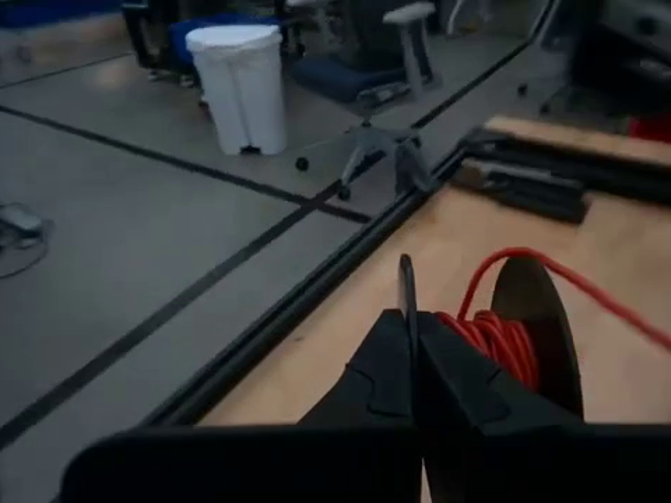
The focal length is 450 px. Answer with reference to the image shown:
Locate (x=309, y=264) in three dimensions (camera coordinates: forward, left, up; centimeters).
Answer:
(170.5, 9.2, -5.0)

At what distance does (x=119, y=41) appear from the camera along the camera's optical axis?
471.9 centimetres

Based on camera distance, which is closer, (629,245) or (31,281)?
(629,245)

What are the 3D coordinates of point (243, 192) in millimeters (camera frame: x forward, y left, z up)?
(2212, 432, 284)

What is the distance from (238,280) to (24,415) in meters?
0.716

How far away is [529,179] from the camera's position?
52.8 centimetres

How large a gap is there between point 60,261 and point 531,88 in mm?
2957

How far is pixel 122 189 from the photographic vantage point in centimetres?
235.0

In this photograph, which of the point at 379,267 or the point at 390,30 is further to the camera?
the point at 390,30

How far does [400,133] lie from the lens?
7.798 feet

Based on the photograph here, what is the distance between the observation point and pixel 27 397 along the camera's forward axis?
4.465ft

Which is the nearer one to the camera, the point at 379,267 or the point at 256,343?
the point at 256,343

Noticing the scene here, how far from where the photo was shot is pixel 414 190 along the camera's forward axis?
52.2 cm

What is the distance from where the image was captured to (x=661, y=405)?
290 millimetres

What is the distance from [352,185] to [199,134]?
3.906 ft

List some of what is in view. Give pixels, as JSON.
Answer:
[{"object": "very thin red cord", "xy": [491, 343]}, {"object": "thin black disc-shaped spool", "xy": [540, 336]}]

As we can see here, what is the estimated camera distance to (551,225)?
18.62 inches

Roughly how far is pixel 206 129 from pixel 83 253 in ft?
4.146
